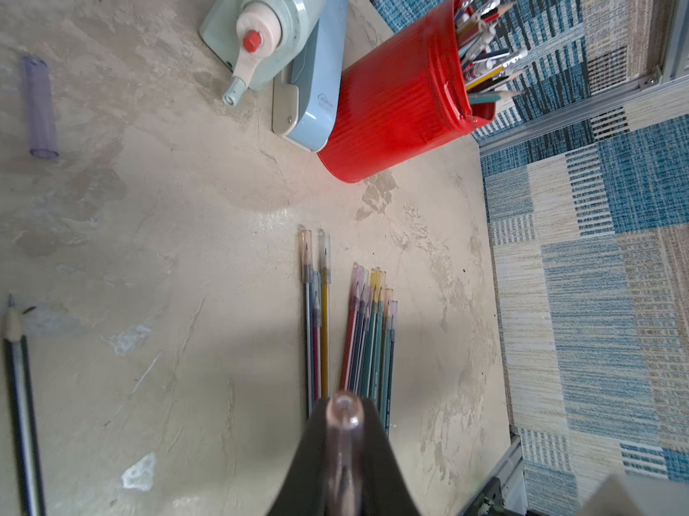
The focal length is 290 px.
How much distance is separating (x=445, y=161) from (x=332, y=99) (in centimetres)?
39.5

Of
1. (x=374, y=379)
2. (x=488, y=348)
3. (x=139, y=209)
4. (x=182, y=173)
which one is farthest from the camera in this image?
(x=488, y=348)

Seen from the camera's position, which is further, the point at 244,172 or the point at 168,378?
the point at 244,172

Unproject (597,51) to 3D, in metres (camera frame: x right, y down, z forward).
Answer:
(0.498, -0.379, 0.549)

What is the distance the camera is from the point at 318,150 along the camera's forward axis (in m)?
0.27

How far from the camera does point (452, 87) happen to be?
0.21 meters

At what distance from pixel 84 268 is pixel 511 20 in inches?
27.00

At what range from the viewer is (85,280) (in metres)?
0.15

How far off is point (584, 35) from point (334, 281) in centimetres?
65.5

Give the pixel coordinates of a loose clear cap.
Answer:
[39, 106]

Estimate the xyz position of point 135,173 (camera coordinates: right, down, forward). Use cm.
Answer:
(-12.8, -4.9, 17.8)

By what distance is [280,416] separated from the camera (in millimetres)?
227

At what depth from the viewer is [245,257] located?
224 mm

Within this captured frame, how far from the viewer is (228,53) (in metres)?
0.22

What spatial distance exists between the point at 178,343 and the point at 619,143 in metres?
0.90

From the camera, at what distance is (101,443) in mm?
152

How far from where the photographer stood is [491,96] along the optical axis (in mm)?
219
